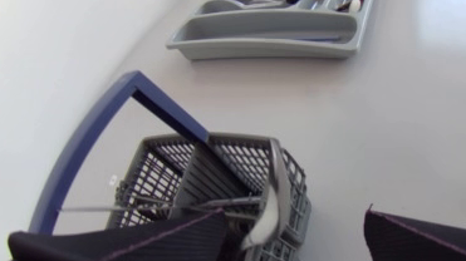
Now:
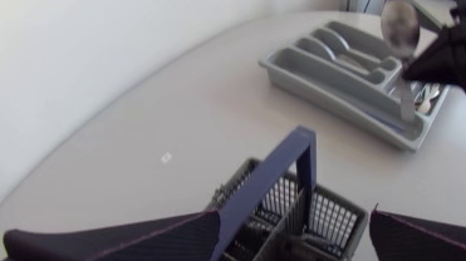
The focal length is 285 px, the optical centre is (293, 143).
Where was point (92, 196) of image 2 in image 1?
hidden
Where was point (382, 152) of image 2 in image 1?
[320, 69]
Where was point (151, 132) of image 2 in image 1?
[99, 160]
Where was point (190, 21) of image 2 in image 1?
[105, 44]
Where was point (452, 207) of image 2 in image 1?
[426, 94]
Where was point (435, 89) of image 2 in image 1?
out of view
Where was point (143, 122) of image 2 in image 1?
[92, 155]
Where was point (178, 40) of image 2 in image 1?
[102, 66]
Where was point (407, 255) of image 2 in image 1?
on the gripper
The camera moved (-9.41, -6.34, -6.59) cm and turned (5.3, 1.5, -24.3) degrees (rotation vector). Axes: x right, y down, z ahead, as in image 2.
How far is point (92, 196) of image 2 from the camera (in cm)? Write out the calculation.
In image 1: hidden, so can't triangulate
Estimated depth ≈ 41.7 cm
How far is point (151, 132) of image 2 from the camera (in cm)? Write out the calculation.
In image 1: (99, 160)
Lens distortion: too large to triangulate
Estimated depth ≈ 52.0 cm
